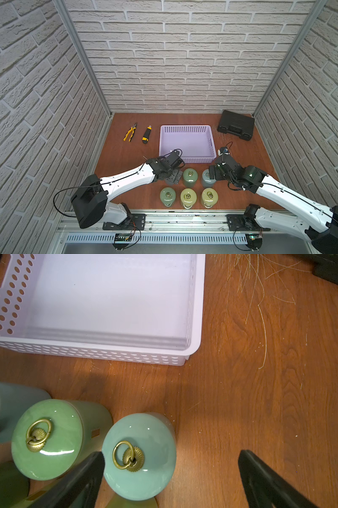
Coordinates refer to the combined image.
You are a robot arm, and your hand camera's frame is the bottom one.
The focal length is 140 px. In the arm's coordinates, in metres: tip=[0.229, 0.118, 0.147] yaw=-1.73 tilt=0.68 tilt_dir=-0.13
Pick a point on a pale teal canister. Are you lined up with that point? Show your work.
Pale teal canister: pixel (139, 456)
Spot straight below the gripper: (175, 442)
Error right in the image ≈ -0.034 m
Error up in the image ≈ -0.009 m
Image right, in the arm's axes = (cos(yaw), sin(yaw)) = (cos(-1.73), sin(-1.73)) = (-0.159, -0.987)
Image up, in the arm's axes = (-sin(yaw), cos(yaw)) = (0.987, -0.159)
Move = error right · image right + error up · image up = -0.034 · (-0.159, -0.987) + (-0.009) · (0.987, -0.159) = (-0.003, 0.035) m
Goal = tip + move = (0.229, 0.118) + (-0.003, 0.035) = (0.226, 0.153) m
Length of the move = √((-0.003)² + 0.035²) = 0.035 m
Lined up (within 0.02 m)? 0.035 ≥ 0.02, so no
